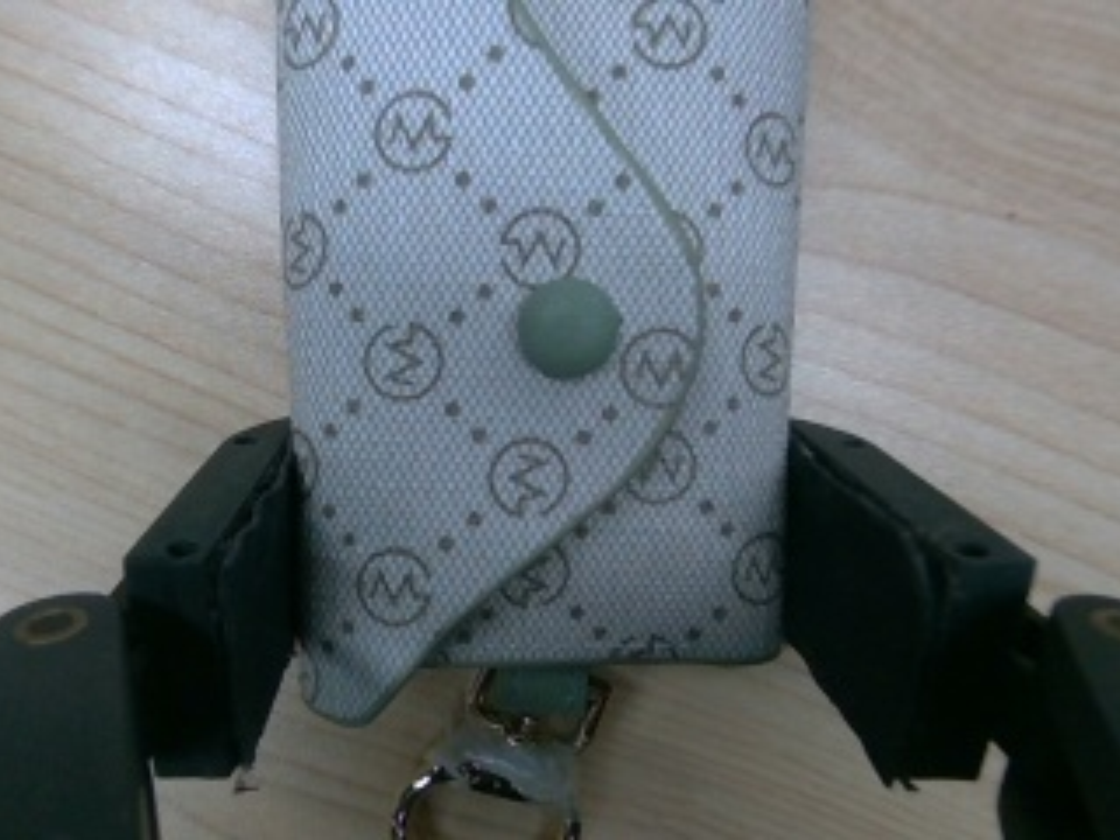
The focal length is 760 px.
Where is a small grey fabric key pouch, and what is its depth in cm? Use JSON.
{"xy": [540, 316], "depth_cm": 7.3}
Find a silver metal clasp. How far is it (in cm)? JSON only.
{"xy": [505, 775], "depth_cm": 9.5}
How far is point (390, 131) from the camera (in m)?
0.073
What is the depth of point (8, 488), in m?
0.113
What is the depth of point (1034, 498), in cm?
11.4
